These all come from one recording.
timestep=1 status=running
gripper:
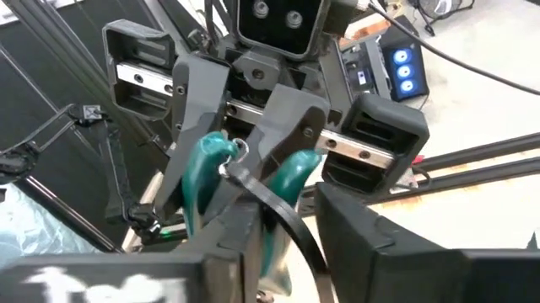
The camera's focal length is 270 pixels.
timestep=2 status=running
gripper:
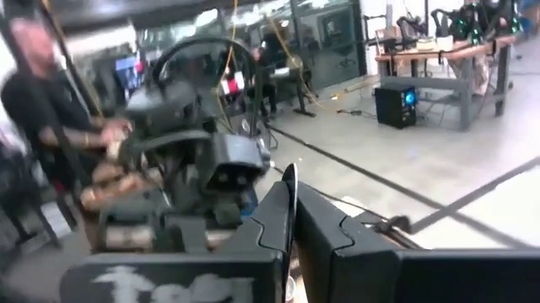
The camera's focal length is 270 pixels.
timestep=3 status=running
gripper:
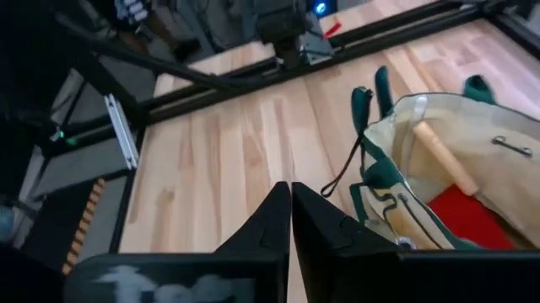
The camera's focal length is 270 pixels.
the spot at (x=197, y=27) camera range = 1.48 meters
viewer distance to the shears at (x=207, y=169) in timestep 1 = 0.10 meters
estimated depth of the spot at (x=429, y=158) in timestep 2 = 2.56 meters
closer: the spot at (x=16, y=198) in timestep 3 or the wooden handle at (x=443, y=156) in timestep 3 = the wooden handle at (x=443, y=156) in timestep 3
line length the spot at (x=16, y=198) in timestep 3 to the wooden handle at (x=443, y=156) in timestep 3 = 2.55 meters
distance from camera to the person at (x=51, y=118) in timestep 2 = 1.39 meters
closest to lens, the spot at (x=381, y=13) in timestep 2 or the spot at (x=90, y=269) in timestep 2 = the spot at (x=90, y=269) in timestep 2
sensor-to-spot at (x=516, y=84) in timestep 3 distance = 0.40 meters
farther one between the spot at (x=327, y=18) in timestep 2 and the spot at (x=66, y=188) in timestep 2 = the spot at (x=327, y=18) in timestep 2
